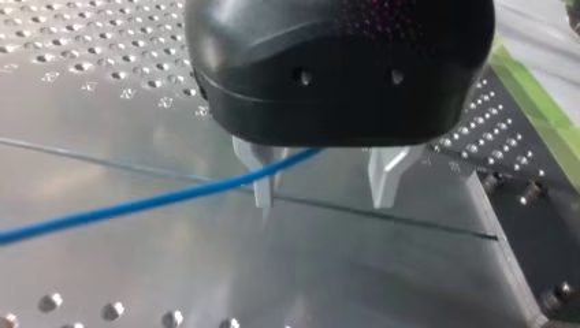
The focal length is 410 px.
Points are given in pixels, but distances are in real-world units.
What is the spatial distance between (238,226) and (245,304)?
0.037 meters

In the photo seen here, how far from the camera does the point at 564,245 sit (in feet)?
0.754

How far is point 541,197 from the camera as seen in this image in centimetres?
25.7

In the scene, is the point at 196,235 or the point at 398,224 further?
the point at 398,224

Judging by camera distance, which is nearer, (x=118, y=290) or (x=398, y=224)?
(x=118, y=290)

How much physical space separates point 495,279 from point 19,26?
11.76 inches

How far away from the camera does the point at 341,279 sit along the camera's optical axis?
0.177 metres

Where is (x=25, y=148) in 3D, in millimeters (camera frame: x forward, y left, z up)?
(183, 118, 13)

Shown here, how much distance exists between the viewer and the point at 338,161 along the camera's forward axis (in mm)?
236

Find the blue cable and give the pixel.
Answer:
[137,204]

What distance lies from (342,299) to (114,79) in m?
0.172

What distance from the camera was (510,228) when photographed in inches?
8.93

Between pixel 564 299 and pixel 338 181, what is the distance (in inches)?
4.72

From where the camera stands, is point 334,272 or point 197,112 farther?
point 197,112

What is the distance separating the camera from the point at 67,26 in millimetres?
261

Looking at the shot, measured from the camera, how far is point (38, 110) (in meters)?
0.201

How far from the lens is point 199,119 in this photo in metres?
0.229

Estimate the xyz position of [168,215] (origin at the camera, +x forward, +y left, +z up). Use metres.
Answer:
(0.177, 0.054, -0.016)
